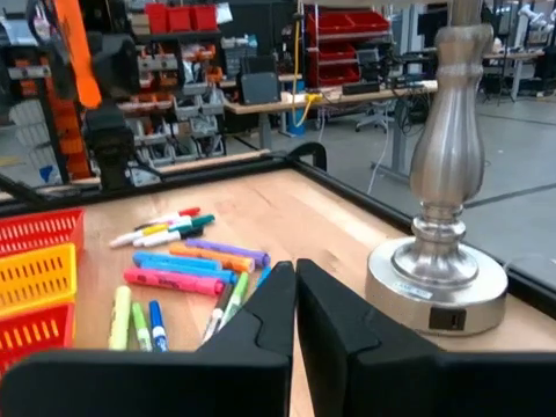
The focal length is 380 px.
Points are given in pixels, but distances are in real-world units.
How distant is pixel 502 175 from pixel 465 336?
3.39 metres

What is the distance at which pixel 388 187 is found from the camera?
302.0 centimetres

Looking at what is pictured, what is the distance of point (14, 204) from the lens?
0.65 meters

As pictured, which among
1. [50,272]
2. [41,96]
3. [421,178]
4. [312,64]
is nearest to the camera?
[421,178]

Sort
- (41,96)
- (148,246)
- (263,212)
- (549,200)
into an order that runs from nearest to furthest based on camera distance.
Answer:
1. (148,246)
2. (263,212)
3. (41,96)
4. (549,200)

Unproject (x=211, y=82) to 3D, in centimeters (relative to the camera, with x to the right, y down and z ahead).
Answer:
(-41.1, -77.0, 227.8)

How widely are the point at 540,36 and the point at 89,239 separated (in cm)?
680.9

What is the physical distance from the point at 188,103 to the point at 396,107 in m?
1.67

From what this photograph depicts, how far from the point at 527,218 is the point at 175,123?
2329 millimetres

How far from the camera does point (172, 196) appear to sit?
697 millimetres

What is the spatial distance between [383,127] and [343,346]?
200.76 inches

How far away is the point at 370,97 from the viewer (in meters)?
2.62

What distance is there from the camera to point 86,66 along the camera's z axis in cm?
31.6

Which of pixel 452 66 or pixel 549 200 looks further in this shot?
pixel 549 200

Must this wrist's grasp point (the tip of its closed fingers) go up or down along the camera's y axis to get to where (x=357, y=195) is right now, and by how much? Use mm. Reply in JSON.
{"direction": "up", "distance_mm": 41}

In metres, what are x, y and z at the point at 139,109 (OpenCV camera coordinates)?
(-0.841, -0.600, 2.223)

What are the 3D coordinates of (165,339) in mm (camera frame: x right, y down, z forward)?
(-102, 118, 330)

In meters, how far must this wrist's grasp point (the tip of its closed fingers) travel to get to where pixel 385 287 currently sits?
0.27

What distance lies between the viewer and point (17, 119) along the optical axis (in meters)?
2.41

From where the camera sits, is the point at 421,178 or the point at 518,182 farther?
the point at 518,182

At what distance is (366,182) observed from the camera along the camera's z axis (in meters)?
3.08

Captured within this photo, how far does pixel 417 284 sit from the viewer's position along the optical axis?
34.9cm

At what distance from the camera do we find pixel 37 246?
0.50 metres

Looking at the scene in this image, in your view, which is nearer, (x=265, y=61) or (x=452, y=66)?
(x=452, y=66)

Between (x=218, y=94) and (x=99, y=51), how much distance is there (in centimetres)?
206.6

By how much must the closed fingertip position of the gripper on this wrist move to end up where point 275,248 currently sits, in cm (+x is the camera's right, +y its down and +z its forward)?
(-0.9, 3.4, 38.6)

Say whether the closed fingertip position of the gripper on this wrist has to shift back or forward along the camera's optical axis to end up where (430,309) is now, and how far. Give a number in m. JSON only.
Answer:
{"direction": "forward", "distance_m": 0.221}
